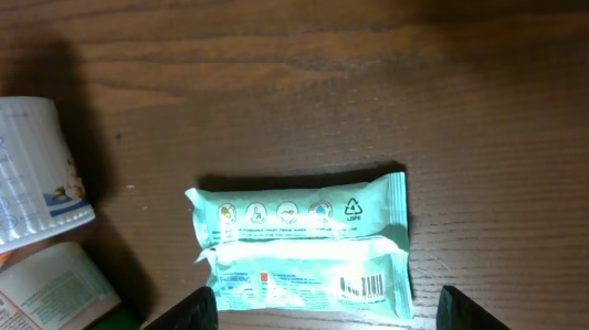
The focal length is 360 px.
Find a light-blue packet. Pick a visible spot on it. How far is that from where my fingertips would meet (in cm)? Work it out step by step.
Where the fingertips would meet: pixel (321, 320), depth ≈ 9.5 cm
Light-blue packet: pixel (305, 246), depth ≈ 20.3 cm
Forward = object depth - fingertip depth = 20.3 - 9.5 = 10.8 cm
Right of the fingertips ≈ -0.9 cm
Down from the fingertips ≈ -0.2 cm
Distance = sqrt(forward^2 + right^2 + down^2) = sqrt(10.8^2 + (-0.9)^2 + (-0.2)^2) = 10.8 cm
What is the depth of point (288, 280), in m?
0.210
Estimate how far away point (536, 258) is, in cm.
19.3
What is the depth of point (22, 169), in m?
0.202
